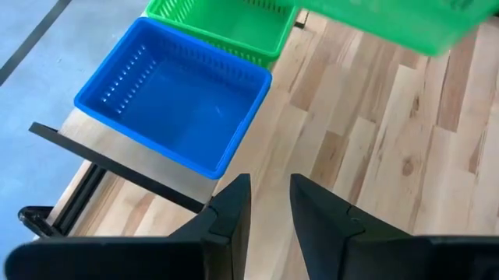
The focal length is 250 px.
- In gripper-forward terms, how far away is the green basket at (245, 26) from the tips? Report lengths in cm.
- I'd say 27.9 cm.
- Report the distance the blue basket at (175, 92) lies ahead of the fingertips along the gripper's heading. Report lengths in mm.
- 203 mm or so.
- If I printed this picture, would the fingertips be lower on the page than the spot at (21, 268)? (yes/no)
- No.
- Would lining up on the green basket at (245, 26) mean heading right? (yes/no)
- no
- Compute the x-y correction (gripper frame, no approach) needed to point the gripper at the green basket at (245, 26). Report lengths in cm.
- It's 2.0 cm to the left and 8.7 cm up.
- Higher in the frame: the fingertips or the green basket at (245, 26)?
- In the frame, the green basket at (245, 26) appears higher than the fingertips.
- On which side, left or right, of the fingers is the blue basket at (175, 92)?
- Left, no doubt.
